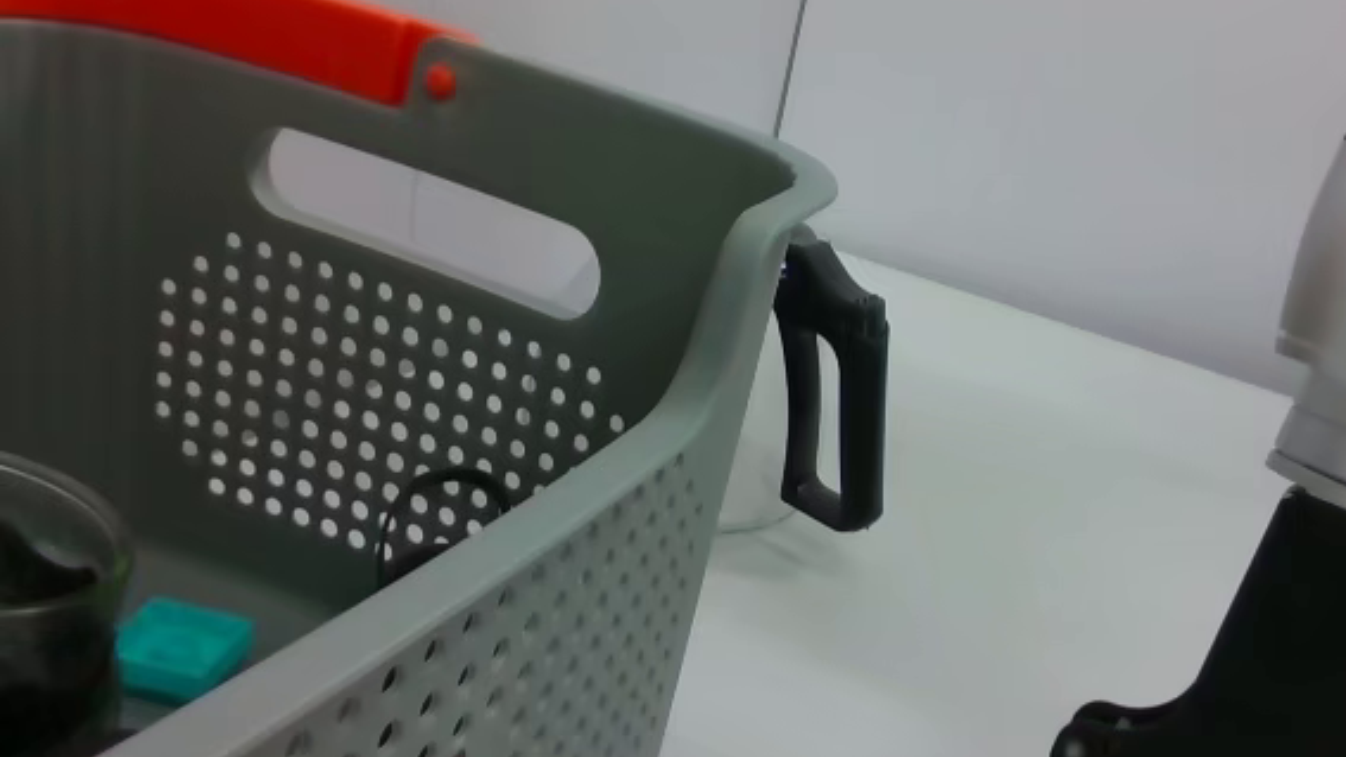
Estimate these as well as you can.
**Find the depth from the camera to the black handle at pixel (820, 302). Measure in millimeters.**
Estimated at 533 mm.

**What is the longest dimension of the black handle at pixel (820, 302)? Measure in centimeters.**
11.0 cm end to end.

